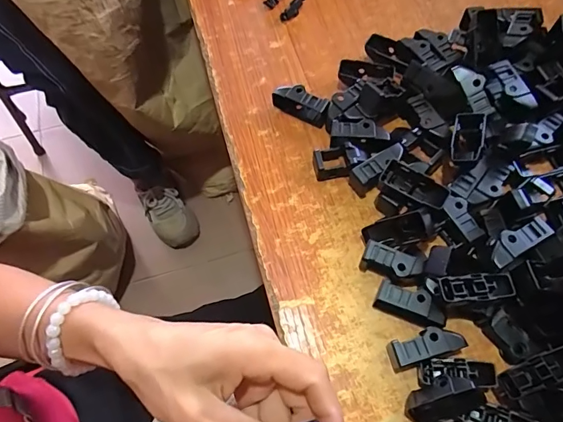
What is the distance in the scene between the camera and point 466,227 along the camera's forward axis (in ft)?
1.004

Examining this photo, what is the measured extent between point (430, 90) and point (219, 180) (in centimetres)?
68.5

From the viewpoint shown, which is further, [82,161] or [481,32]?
[82,161]

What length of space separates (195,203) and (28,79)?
458 mm

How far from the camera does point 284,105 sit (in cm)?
37.7

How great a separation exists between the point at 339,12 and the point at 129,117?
396 mm

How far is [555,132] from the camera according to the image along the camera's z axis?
13.24 inches

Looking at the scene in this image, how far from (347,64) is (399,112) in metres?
0.065

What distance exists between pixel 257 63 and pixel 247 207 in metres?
0.155

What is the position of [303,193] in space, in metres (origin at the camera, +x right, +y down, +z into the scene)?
(0.019, -0.015, 0.348)

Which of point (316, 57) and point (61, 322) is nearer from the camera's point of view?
point (61, 322)

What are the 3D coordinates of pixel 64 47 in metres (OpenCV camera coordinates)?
(-0.279, -0.210, 0.541)

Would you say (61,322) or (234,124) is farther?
(234,124)

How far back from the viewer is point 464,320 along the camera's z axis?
296 mm

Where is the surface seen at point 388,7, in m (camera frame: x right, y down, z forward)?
(0.110, -0.207, 0.428)

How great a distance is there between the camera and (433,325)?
0.276m

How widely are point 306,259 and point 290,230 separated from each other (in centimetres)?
2.8

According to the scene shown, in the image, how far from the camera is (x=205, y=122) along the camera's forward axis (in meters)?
0.779

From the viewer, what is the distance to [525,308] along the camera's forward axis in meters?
0.281

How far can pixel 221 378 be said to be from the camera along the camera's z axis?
20.2cm

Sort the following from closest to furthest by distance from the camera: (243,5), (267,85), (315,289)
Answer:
(315,289) → (267,85) → (243,5)

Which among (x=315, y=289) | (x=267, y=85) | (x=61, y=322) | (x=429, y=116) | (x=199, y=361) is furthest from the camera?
(x=267, y=85)

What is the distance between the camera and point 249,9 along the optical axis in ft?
1.438
